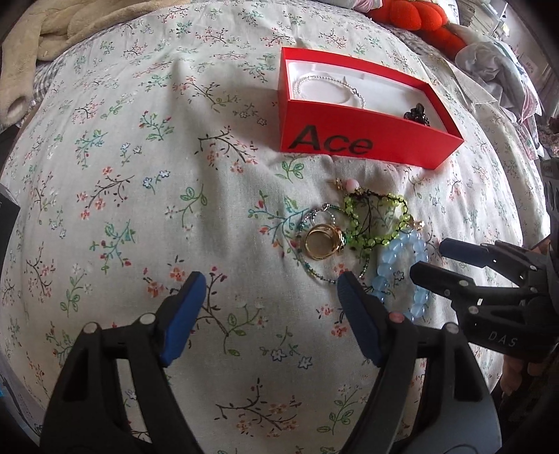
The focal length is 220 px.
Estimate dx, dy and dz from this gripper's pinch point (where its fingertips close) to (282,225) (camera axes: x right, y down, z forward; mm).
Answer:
(9, -31, 22)

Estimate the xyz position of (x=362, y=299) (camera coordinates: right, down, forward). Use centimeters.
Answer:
(4.2, 3.6, 8.6)

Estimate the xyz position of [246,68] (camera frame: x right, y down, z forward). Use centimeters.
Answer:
(-2.9, -18.3, 21.2)

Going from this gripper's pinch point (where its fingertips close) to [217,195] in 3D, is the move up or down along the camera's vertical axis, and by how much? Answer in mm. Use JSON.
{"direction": "up", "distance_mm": 53}

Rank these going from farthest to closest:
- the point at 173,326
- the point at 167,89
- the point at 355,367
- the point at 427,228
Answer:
the point at 167,89
the point at 427,228
the point at 355,367
the point at 173,326

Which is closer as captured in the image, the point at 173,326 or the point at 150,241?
the point at 173,326

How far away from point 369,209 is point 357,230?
2.1cm

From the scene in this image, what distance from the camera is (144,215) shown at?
0.462ft

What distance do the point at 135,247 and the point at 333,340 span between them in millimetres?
151

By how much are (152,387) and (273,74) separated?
27.9cm

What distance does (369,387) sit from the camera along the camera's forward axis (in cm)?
10.7

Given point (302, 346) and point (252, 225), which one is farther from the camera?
point (252, 225)

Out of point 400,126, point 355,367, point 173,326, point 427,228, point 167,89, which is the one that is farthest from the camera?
point 167,89

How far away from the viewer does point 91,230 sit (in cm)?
12.8

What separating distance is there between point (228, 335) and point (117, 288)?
0.084 metres

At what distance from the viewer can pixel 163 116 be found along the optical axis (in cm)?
17.6

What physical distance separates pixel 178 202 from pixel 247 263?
2.71 inches

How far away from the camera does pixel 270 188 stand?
0.506 ft

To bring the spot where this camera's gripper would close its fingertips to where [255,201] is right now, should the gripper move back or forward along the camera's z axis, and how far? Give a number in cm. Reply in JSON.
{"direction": "forward", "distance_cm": 2.4}

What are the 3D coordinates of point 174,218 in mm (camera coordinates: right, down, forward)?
(-69, -1, 145)

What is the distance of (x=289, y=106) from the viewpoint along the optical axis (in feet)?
0.425

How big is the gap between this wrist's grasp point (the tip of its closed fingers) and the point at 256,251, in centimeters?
2.1

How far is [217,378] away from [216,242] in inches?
3.62

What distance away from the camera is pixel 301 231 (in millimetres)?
154

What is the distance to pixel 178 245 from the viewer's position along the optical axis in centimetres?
13.9

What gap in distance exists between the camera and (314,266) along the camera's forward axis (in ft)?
0.478

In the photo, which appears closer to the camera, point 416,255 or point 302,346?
point 302,346
